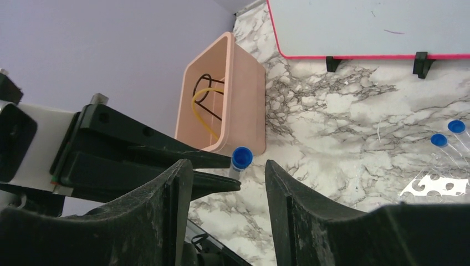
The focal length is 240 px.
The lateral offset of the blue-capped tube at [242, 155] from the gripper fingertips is 0.9 centimetres to the right.
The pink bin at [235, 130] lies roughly 34.9 centimetres from the fingertips.
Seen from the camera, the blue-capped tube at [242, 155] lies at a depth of 15.7 centimetres.
